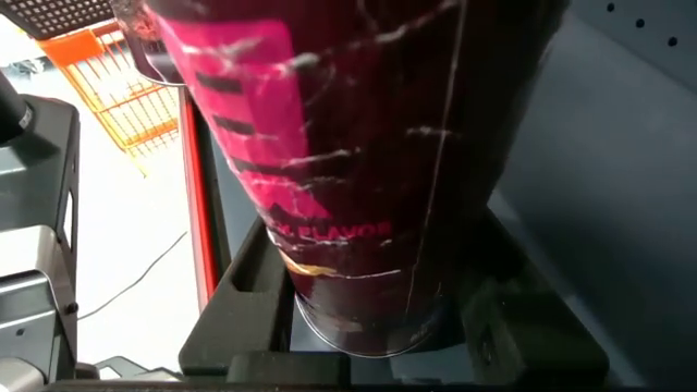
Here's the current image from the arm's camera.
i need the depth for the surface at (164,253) around 1.153 m
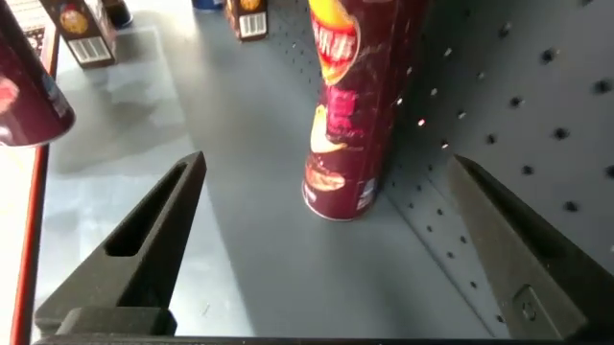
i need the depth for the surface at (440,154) around 0.224 m
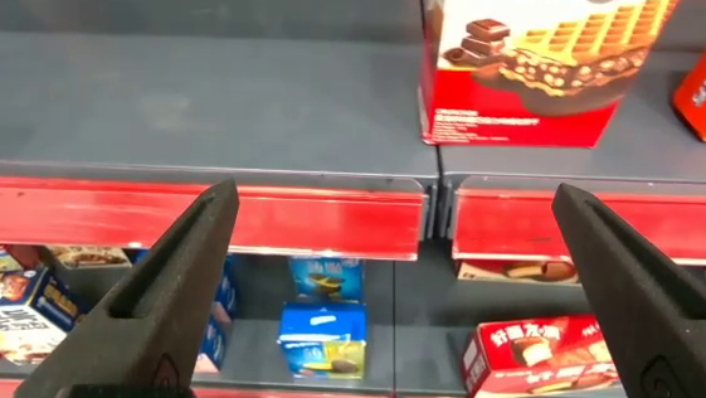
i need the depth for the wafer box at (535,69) around 0.187 m
